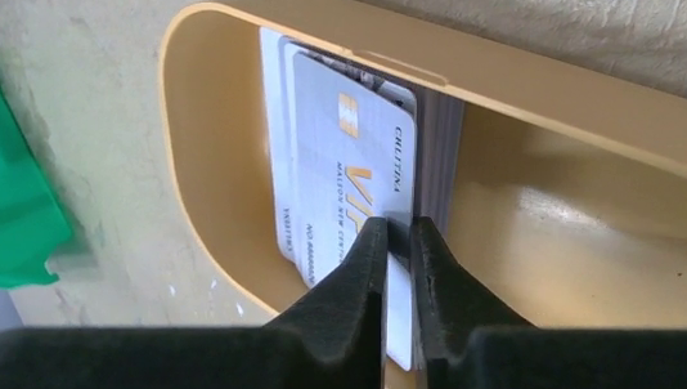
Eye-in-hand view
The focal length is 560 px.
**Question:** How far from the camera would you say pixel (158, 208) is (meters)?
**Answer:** Looks like 0.327 m.

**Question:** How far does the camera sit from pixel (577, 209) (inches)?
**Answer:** I'd say 5.7 in.

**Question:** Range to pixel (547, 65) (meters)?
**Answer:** Maybe 0.127 m.

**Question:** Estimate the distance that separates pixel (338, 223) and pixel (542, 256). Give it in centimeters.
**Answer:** It comes to 6.0 cm.

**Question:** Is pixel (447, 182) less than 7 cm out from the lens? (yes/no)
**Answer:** No.

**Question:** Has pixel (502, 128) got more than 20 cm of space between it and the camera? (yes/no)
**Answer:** No.

